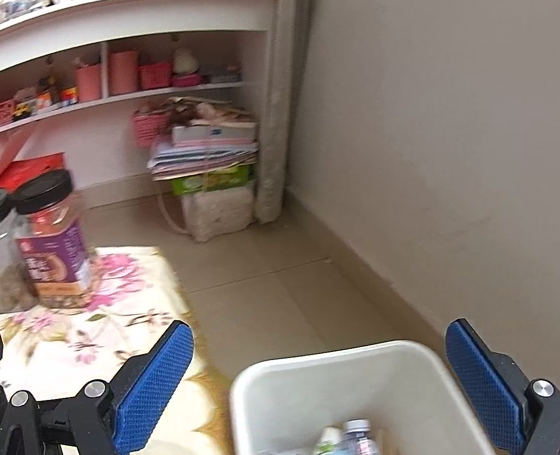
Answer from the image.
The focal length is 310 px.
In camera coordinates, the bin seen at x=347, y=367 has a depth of 32.6 centimeters.
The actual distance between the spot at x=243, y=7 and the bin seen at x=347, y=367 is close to 86.5 centimeters.
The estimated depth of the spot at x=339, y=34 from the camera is 69.2 centimeters.
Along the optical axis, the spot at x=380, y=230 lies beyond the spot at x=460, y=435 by 46.3 centimeters.
